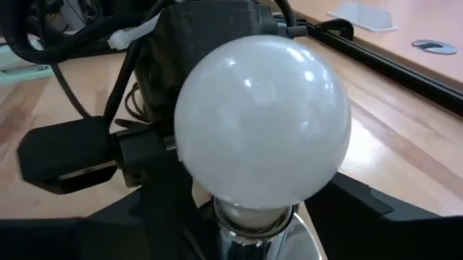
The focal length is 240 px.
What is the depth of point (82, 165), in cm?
11.1
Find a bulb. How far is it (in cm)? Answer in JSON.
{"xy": [262, 114], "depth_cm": 6.0}
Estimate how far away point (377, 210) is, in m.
0.061
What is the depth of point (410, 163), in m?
0.235
